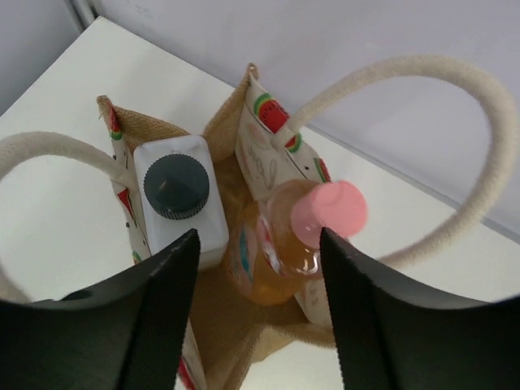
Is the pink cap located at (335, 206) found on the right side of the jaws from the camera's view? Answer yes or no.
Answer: Yes.
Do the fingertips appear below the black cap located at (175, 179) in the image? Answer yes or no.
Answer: Yes.
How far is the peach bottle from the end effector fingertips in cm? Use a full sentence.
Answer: The straight-line distance between the gripper tips and the peach bottle is 2.8 cm.
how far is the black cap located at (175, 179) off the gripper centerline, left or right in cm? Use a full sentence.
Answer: The TCP must translate sideways to align with the black cap located at (175, 179), by 4.5 cm to the left.
